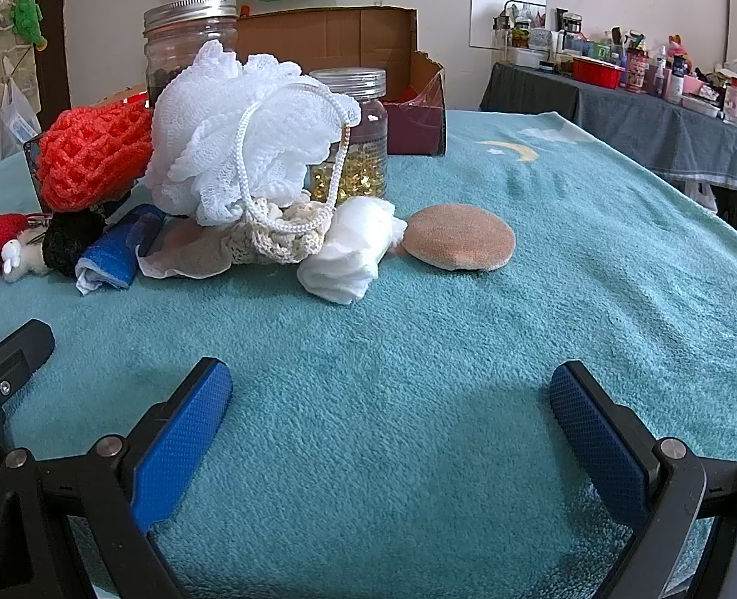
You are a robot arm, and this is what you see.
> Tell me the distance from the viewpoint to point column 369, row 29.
0.428m
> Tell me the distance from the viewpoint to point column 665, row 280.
0.147m
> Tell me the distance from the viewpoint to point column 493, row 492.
0.083m
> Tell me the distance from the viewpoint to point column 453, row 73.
1.204m
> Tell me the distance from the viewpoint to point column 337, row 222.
0.151m
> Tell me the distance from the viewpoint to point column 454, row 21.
1.082m
